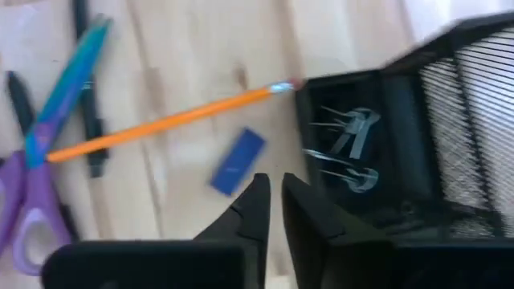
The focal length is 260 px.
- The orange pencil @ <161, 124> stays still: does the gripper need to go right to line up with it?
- nope
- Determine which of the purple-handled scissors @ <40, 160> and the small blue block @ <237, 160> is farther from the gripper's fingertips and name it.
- the purple-handled scissors
